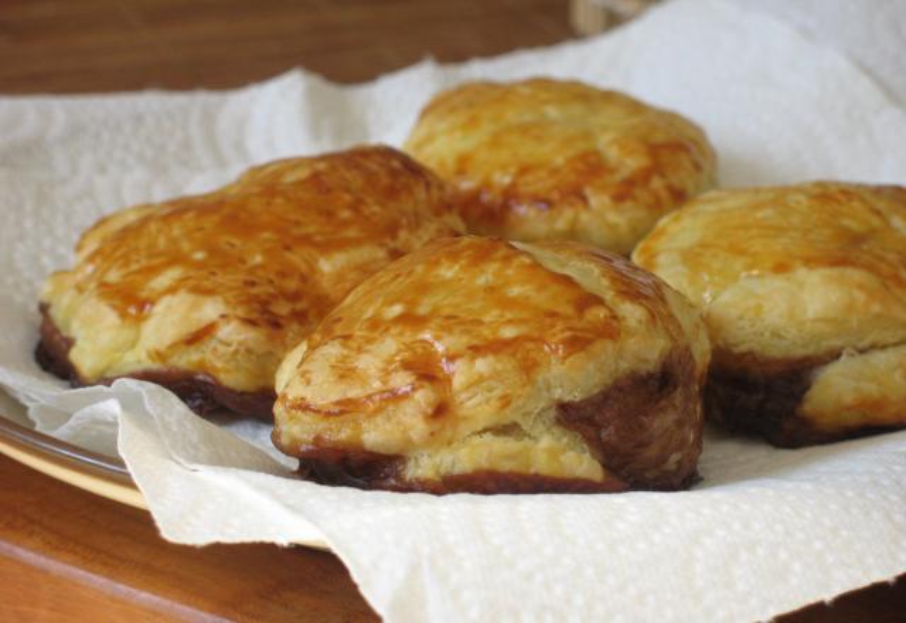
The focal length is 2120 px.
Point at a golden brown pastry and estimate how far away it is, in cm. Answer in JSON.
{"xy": [499, 377], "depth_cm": 37.7}
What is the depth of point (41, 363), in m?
0.465
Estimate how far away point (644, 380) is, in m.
0.386
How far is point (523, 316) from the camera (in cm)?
38.5
